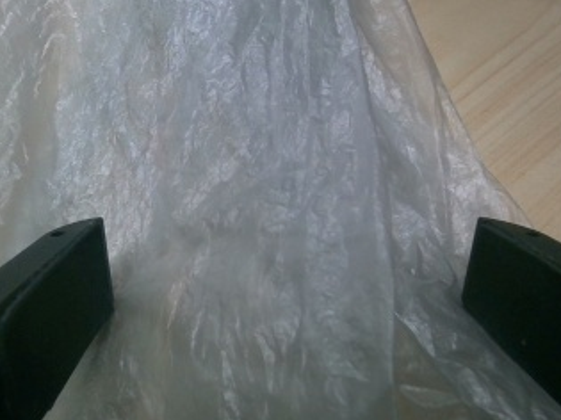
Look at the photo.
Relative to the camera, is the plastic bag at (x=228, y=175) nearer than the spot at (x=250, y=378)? no
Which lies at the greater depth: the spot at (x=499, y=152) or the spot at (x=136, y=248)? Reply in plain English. The spot at (x=499, y=152) is further.
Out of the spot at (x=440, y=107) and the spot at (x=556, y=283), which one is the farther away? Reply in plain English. The spot at (x=440, y=107) lies farther out.
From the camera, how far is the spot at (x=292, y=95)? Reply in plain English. Approximately 5.2 inches.
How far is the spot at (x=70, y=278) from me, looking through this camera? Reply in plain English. It's about 2.8 inches away.
